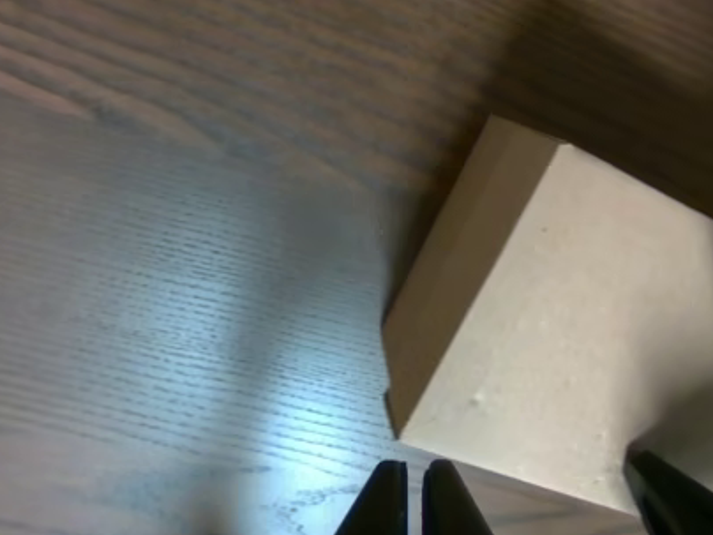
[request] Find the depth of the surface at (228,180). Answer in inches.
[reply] around 12 inches
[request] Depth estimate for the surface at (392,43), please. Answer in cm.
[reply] around 28 centimetres
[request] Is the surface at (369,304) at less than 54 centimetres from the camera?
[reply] yes
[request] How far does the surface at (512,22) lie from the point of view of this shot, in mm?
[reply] around 278 millimetres
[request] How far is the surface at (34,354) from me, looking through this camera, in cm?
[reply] around 32 centimetres
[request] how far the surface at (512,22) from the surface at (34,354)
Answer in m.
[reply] around 0.30 metres
